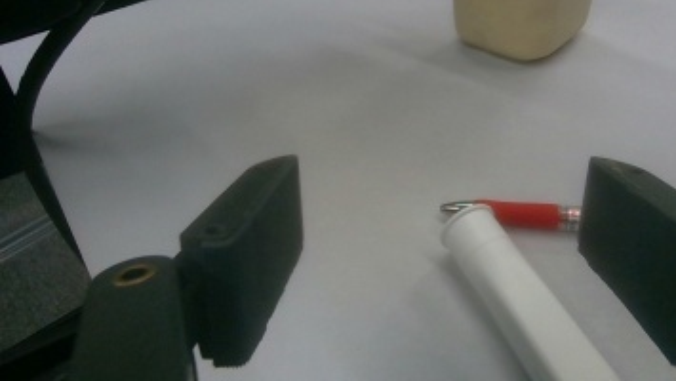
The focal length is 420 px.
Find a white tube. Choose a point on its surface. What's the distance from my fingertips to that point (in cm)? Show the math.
Where the fingertips would meet: at (435, 176), depth ≈ 11.2 cm
White tube: at (558, 357), depth ≈ 13.7 cm
Forward = object depth - fingertip depth = 13.7 - 11.2 = 2.5 cm
Right of the fingertips ≈ 4.3 cm
Down from the fingertips ≈ 6.2 cm
Straight-line distance = √(forward² + right² + down²) = √(2.5² + 4.3² + 6.2²) = 7.9 cm
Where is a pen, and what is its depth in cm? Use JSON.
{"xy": [545, 216], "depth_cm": 19.0}
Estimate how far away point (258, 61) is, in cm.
34.3
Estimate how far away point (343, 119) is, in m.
0.274
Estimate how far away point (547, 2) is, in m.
0.267
